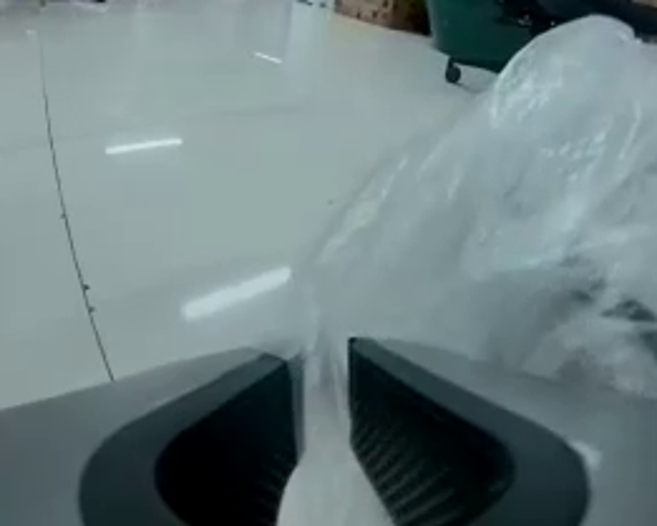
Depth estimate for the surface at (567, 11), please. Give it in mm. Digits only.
776
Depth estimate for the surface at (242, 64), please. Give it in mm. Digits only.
1024
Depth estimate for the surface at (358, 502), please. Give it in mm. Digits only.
284
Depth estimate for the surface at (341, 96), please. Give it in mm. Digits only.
936
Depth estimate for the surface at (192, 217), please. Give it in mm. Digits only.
488
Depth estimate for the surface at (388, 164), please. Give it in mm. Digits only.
666
